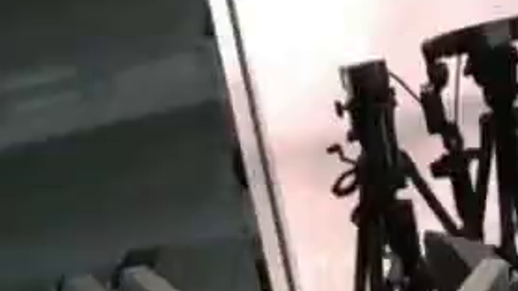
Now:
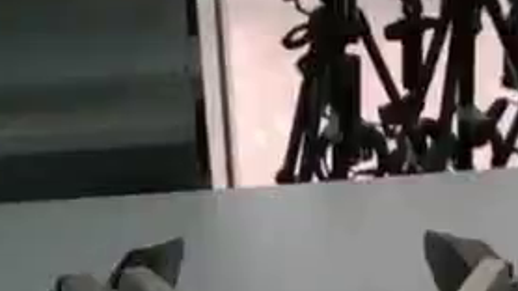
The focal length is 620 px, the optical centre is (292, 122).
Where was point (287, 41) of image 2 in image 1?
[337, 189]
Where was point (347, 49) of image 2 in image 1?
[398, 194]
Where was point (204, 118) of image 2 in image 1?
[269, 289]
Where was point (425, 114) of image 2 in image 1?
[487, 242]
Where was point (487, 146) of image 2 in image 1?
out of view
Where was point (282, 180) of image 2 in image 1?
out of view
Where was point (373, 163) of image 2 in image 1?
out of view
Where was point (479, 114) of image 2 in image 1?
out of view
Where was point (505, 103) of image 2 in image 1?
out of view
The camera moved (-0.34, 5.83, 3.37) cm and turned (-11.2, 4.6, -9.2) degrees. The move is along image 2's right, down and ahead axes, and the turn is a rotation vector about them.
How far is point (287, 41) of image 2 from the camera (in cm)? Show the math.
In image 1: (337, 189)
Lens distortion: small
Corrected for the turn = (337, 189) rotated by (11.2, -4.6, 9.2) degrees = (286, 70)
Disparity in y = 70 − 41 = 29 px
Pixels from centre = 70 − 122 = -52 px
Depth = (focal length × move down − pixels from centre × move ahead) ÷ disparity = (620 × 5.83 − (-52) × 3.37) ÷ 29 = (3614.6 − (-175.24)) ÷ 29 = 3789.84 ÷ 29 = 130.7 cm
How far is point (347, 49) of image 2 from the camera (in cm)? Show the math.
In image 1: (398, 194)
Lens distortion: small
Corrected for the turn = (398, 194) rotated by (11.2, -4.6, 9.2) degrees = (344, 85)
Disparity in y = 85 − 49 = 36 px
Pixels from centre = 85 − 122 = -37 px
Depth = (focal length × move down − pixels from centre × move ahead) ÷ disparity = (620 × 5.83 − (-37) × 3.37) ÷ 36 = (3614.6 − (-124.69)) ÷ 36 = 3739.29 ÷ 36 = 103.9 cm
